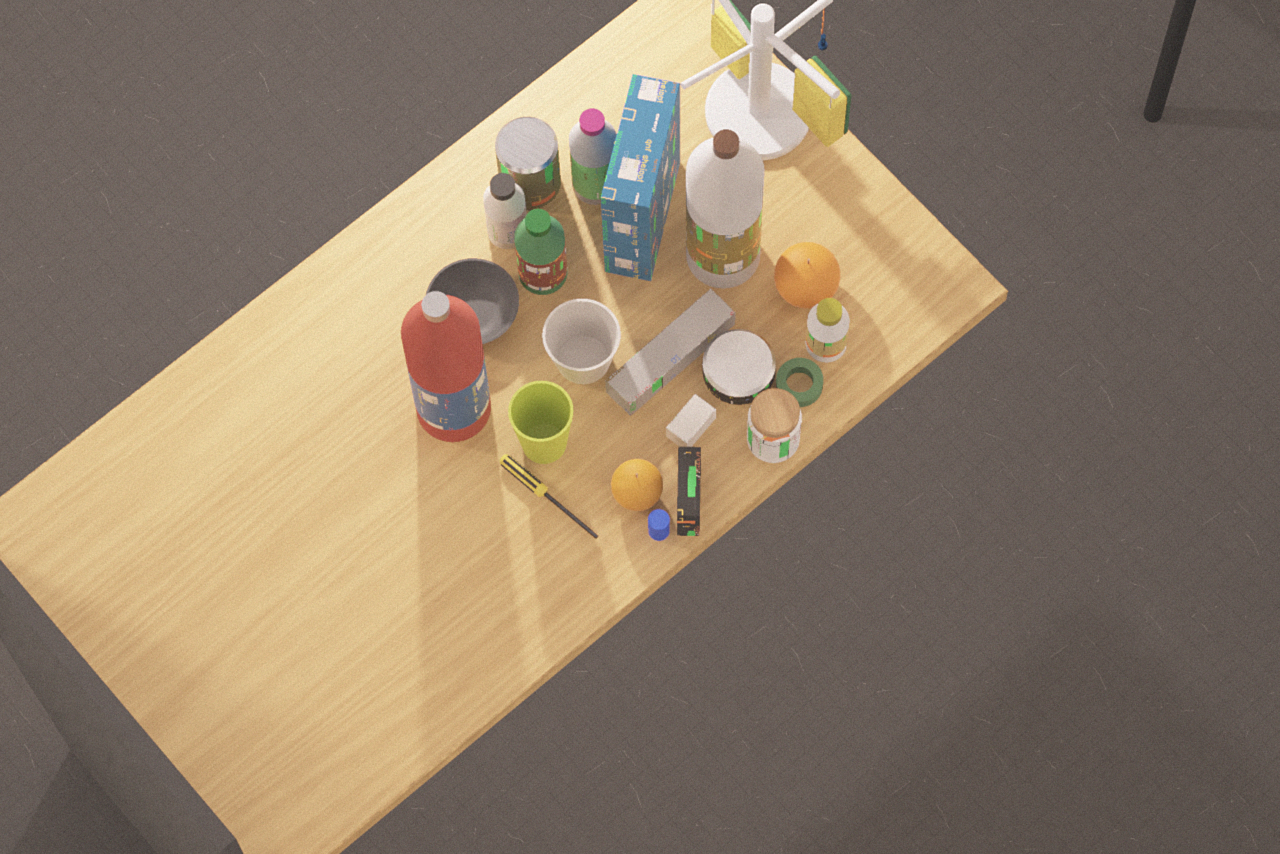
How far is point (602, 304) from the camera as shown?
3.946m

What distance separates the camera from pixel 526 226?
3.901 m

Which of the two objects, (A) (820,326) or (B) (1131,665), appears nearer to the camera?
(A) (820,326)

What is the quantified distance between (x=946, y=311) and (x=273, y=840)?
99.9cm

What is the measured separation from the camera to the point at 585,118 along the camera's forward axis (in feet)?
12.870

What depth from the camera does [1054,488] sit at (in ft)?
16.149

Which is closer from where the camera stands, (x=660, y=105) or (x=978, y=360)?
(x=660, y=105)

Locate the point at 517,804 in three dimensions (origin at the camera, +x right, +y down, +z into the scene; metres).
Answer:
(-0.171, 0.528, 4.766)

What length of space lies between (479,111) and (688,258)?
47.07 inches

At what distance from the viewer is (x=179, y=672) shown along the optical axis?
3874mm

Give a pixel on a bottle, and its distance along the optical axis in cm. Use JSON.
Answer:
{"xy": [446, 367], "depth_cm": 375.2}

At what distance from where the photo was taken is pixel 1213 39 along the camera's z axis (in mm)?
5174

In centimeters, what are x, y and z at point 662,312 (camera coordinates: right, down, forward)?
(2.7, -13.5, 402.4)

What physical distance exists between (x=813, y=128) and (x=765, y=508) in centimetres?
105.7

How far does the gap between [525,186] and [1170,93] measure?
58.60 inches

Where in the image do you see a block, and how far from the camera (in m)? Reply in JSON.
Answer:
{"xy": [691, 422], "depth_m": 3.941}

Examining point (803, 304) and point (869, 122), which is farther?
point (869, 122)

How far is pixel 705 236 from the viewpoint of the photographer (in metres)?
3.907

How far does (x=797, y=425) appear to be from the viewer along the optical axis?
388.9cm
